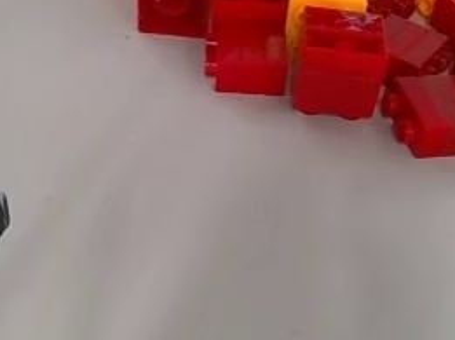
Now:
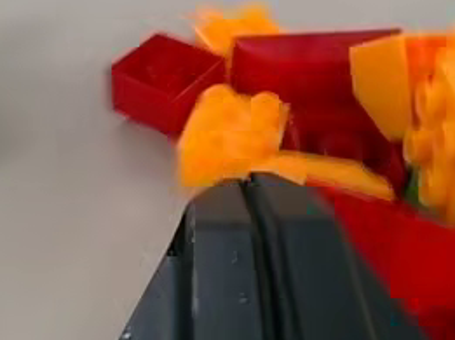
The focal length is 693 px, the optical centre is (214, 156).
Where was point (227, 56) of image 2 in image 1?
out of view
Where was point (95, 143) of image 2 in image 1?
out of view
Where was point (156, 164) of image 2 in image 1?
out of view
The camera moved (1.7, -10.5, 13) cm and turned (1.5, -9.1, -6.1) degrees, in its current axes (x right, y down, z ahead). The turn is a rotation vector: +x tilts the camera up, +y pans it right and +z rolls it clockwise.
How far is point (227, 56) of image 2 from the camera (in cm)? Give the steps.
In image 1: out of view, so can't triangulate
Depth by eye ≈ 24.2 cm
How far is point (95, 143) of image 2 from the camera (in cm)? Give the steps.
In image 1: out of view, so can't triangulate
Depth by eye ≈ 24.8 cm
